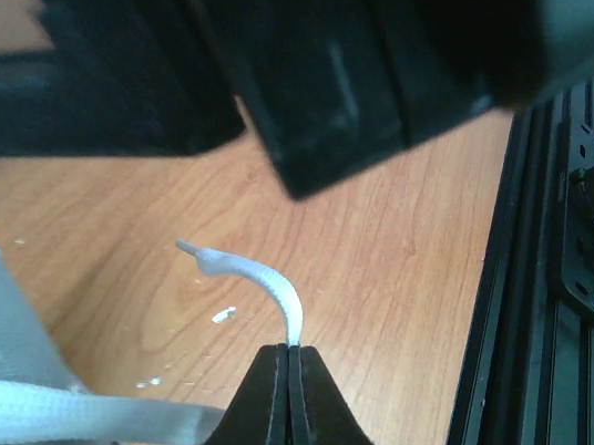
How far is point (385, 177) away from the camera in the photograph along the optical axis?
0.830 ft

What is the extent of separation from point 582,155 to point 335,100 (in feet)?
1.36

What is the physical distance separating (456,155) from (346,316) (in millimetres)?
157

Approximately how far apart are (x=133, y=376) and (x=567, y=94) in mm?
465

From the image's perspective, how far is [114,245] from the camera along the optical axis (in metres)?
0.16

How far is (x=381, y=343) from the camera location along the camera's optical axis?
203 millimetres

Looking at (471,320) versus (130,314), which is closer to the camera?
(130,314)

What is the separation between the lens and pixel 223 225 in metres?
0.19

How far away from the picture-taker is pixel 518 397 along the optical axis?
22.9 centimetres

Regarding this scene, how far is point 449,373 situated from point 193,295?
5.20 inches

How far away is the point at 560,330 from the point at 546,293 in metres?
0.02

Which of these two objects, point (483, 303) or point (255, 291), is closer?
point (255, 291)

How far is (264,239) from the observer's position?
0.646ft

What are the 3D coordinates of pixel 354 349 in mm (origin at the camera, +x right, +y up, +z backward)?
(25, -57, -195)

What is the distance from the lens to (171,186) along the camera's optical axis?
18.6 cm

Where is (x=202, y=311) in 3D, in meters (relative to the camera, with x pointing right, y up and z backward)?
(-0.037, -0.035, -0.169)

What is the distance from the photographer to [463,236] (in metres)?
0.26

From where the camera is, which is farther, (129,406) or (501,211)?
(501,211)

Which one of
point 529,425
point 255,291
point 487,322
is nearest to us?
point 255,291

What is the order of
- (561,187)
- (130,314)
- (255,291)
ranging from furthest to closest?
(561,187) > (255,291) > (130,314)

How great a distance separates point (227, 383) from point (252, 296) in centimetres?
3.6

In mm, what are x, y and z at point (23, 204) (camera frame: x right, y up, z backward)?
(-99, 7, -154)

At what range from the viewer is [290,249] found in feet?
0.66
